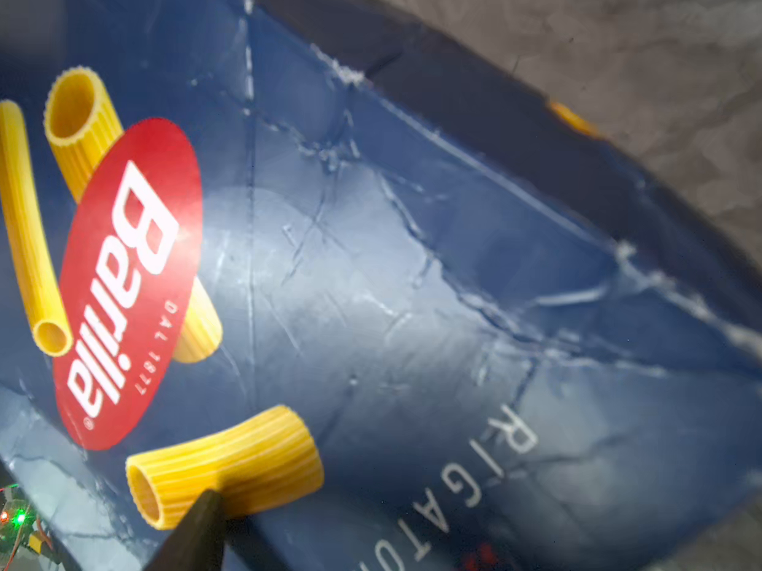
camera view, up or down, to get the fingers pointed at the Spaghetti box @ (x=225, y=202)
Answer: up
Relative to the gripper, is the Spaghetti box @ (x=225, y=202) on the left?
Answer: yes
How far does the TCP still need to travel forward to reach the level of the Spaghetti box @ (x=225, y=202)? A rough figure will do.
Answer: about 1 cm
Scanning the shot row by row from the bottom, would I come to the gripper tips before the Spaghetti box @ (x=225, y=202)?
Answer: yes
